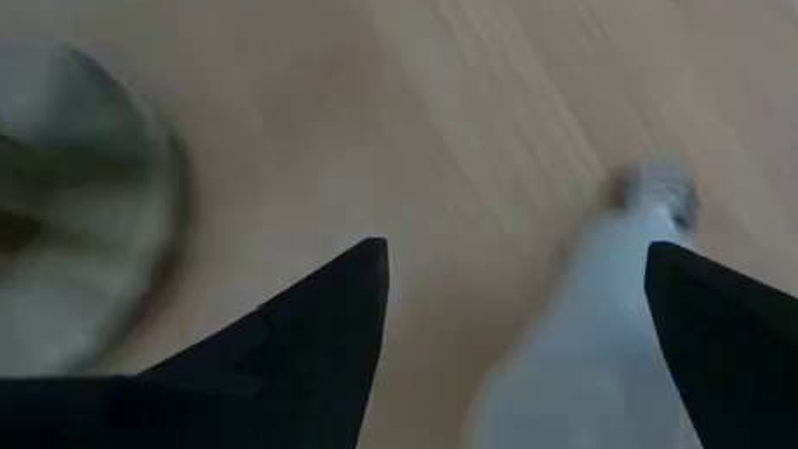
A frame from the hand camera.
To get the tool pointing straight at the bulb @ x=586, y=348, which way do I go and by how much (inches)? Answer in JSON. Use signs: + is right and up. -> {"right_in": 0.9, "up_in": -1.8}
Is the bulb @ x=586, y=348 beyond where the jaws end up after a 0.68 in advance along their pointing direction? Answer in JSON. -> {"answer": true}
